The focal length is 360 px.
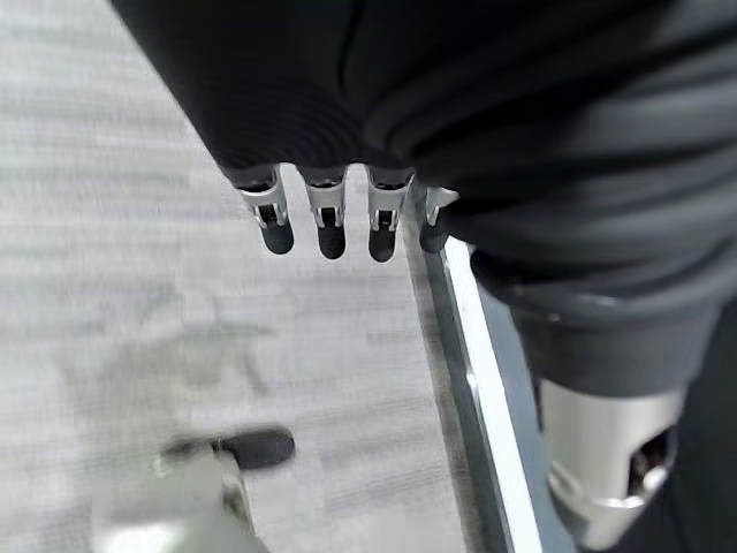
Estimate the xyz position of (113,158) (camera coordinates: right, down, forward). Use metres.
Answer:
(-0.439, -0.237, 0.602)

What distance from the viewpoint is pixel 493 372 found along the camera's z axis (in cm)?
57.2

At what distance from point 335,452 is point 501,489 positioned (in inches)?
10.55

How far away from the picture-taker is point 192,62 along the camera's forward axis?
6.0 centimetres

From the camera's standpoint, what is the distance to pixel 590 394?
3.18 inches

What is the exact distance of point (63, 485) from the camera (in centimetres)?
49.3

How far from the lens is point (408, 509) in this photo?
24.83 inches

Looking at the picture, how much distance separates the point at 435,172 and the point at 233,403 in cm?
59.4

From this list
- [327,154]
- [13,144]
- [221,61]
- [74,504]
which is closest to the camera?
[221,61]

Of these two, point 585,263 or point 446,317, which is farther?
point 446,317

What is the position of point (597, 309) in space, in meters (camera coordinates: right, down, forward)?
(0.040, 0.002, 0.065)

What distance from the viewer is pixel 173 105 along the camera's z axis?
652 millimetres

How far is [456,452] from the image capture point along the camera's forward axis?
68.3 cm

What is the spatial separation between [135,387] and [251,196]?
0.548 meters

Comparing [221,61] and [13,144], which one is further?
[13,144]

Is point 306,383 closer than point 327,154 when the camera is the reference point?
No

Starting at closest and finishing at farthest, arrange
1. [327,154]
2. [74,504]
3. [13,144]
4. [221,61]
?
1. [221,61]
2. [327,154]
3. [74,504]
4. [13,144]

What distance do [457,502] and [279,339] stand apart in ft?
1.456

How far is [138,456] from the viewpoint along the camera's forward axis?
1.729 feet

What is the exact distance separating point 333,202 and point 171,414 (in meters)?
0.538

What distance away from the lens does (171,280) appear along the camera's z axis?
0.589 meters

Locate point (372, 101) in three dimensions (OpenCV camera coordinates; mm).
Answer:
(0, -35, 63)

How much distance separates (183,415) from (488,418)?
471 mm
